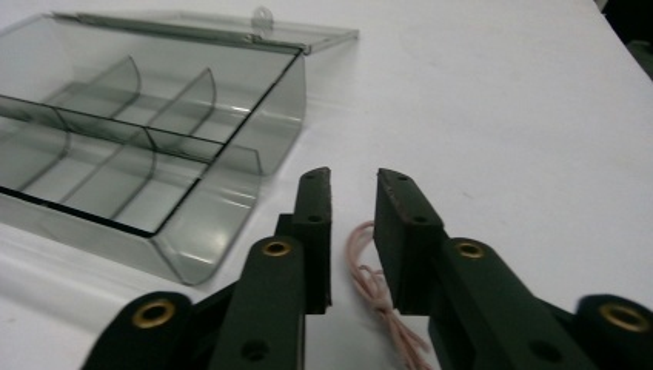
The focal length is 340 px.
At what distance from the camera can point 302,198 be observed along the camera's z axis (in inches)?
3.42

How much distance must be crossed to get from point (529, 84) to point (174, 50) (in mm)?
231

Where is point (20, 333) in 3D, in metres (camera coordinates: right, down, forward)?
(-0.110, 0.054, 0.121)

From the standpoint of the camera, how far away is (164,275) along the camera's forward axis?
0.420 ft

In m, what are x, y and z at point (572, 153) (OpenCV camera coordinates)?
(0.134, -0.018, 0.180)

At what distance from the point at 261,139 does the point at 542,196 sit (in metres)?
0.136

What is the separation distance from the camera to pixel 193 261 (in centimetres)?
13.8

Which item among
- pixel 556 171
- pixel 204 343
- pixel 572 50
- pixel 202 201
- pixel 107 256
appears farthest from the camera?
pixel 572 50

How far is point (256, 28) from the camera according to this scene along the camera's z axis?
297 mm

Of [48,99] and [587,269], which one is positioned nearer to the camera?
[587,269]

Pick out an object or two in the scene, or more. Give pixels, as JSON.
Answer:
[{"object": "thin pink string", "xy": [367, 287]}]

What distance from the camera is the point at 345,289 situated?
0.130m

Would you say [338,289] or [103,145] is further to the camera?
[103,145]

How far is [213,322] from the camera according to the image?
6.3 centimetres

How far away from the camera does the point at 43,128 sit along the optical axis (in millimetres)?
194

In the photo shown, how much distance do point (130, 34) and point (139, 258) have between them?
0.489 feet

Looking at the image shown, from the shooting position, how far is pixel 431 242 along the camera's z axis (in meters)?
0.074

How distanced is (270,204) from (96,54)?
0.549 feet
